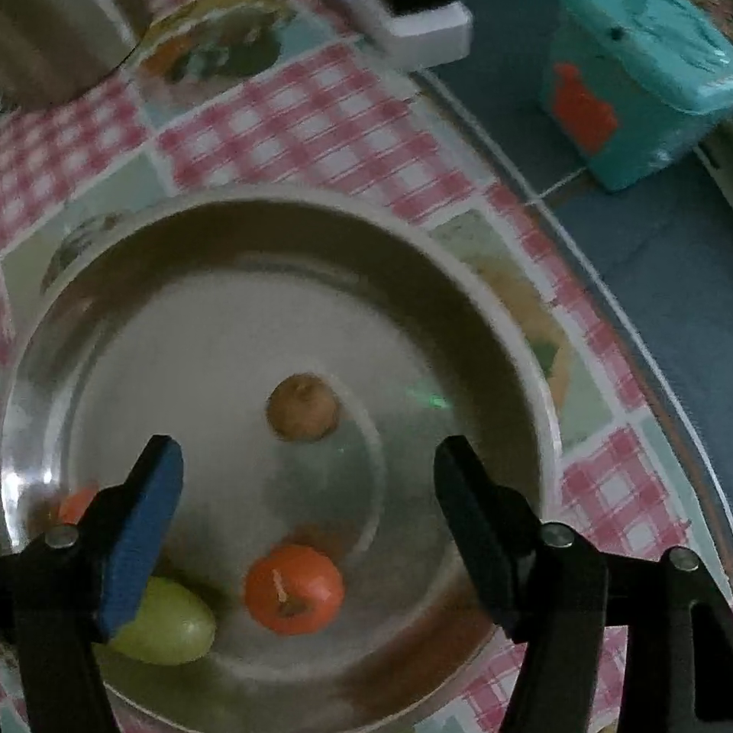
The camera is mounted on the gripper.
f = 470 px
If the oval green fruit at [173, 627] and the small brown kiwi-like fruit at [305, 410] swapped places, which way would the small brown kiwi-like fruit at [305, 410] have to move across the image, left or right? Answer in JSON.
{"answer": "left"}
Using top-left origin pixel coordinates, which of the small brown kiwi-like fruit at [305, 410] or the oval green fruit at [173, 627] has the maximum vertical coordinate? Answer in JSON.
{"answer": "the oval green fruit"}
With zero at the image's left edge, would a horizontal ruler reading at the small brown kiwi-like fruit at [305, 410] exceed one at the oval green fruit at [173, 627]? Answer in JSON.
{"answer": "yes"}
